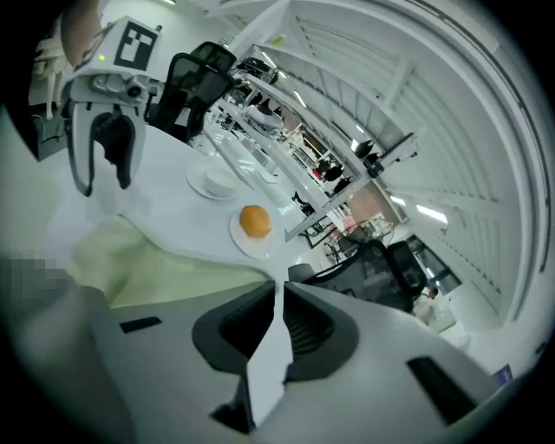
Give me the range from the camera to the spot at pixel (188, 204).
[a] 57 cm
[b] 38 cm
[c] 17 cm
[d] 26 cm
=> d
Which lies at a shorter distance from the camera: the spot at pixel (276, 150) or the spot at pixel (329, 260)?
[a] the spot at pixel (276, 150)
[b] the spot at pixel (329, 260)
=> a
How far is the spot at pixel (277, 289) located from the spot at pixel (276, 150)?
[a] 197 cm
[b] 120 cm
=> b
